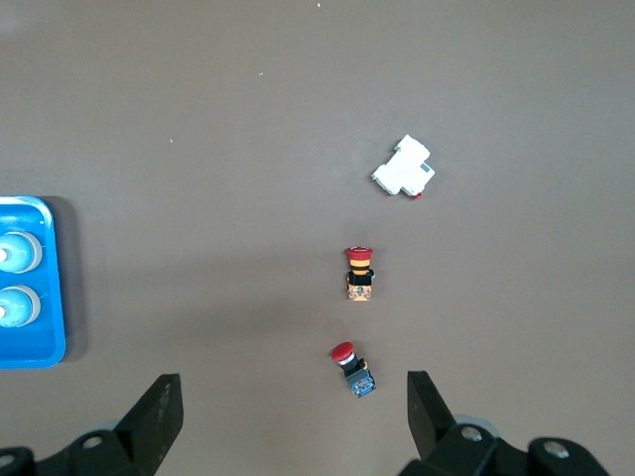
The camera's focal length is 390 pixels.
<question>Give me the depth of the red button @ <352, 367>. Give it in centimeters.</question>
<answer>About 58.6 centimeters.</answer>
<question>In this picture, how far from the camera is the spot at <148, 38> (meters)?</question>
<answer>About 0.561 meters.</answer>
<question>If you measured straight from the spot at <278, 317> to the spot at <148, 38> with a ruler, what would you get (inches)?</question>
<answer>About 18.2 inches.</answer>
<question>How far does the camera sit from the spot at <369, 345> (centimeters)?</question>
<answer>About 60.4 centimeters.</answer>
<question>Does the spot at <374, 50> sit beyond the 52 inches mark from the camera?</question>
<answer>No.</answer>
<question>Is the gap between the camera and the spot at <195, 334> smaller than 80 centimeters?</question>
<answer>Yes.</answer>
